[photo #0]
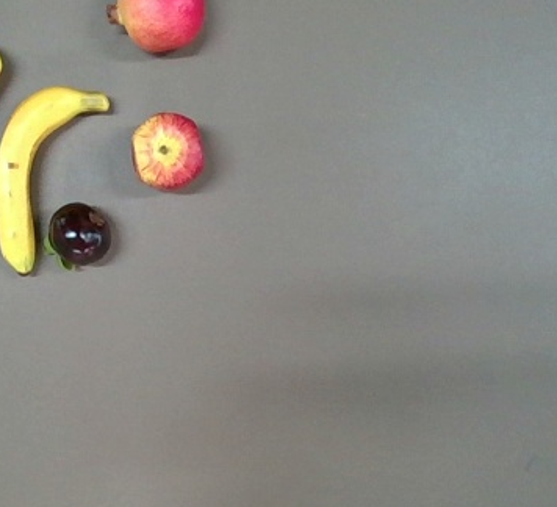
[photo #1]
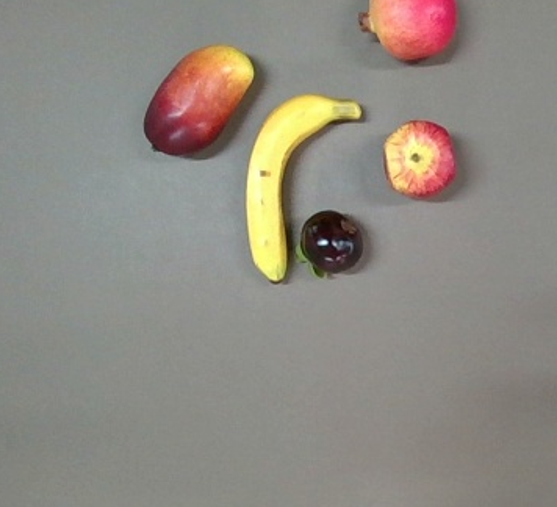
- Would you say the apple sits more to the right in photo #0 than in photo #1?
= no
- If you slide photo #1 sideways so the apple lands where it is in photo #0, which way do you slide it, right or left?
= left
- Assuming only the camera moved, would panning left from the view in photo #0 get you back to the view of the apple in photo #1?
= yes
